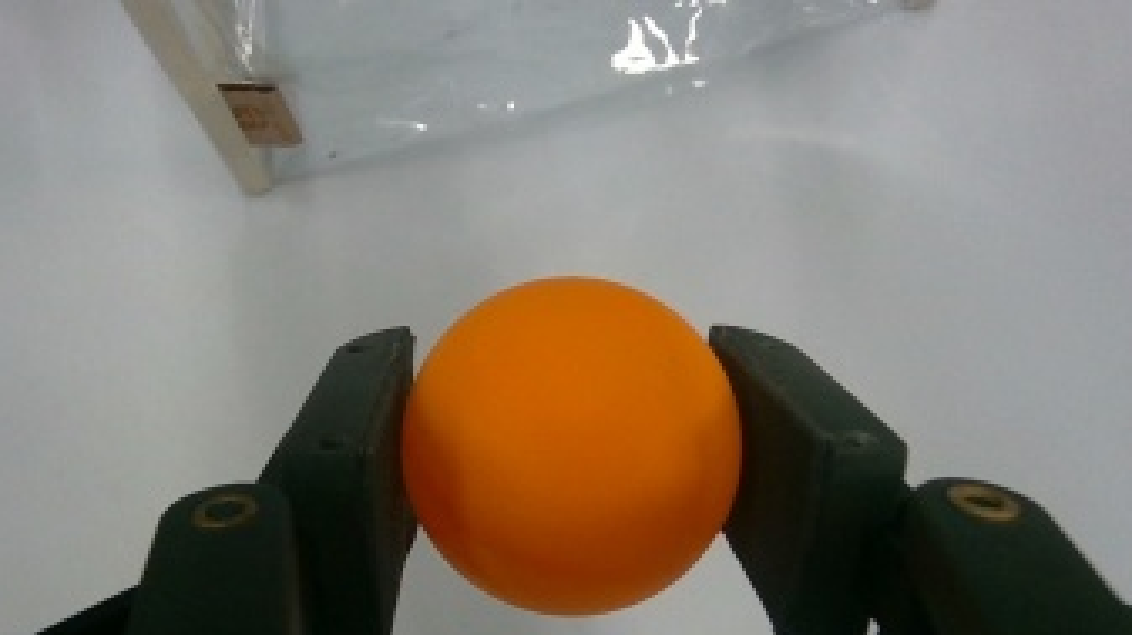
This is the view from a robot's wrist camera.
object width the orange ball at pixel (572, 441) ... 4 centimetres
